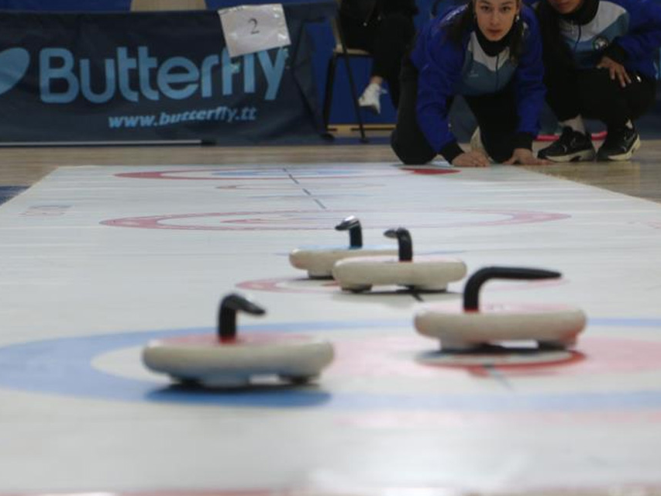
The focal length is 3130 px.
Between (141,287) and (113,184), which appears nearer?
(141,287)

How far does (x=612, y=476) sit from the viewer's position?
7.90 feet

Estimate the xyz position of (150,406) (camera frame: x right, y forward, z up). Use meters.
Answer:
(-0.17, 2.99, -0.15)

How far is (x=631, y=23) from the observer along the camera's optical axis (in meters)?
13.2

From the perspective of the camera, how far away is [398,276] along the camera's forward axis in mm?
4625

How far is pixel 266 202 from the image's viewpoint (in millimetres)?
9156

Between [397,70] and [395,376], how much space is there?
15.7 m

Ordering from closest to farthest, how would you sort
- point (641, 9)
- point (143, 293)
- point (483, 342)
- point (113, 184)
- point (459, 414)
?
point (459, 414) < point (483, 342) < point (143, 293) < point (113, 184) < point (641, 9)

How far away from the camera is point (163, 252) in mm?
6245

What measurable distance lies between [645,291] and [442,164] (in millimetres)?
8741

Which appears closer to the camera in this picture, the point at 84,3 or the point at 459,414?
the point at 459,414

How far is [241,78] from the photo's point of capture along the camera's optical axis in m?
19.3

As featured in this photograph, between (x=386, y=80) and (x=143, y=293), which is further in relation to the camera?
(x=386, y=80)

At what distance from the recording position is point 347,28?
19.1m

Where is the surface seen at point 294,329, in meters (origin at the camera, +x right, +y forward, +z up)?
(-0.05, 4.04, -0.11)

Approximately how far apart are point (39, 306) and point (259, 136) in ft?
48.7

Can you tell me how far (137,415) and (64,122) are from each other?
16.4 metres

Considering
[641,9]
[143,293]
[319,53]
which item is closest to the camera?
[143,293]

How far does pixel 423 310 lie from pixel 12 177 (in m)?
8.81

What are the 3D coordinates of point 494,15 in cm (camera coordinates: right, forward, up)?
(61, 1172, 87)

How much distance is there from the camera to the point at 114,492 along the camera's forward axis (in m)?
2.34

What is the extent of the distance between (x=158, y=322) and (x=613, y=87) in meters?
9.19

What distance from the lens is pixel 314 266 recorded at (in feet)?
16.9
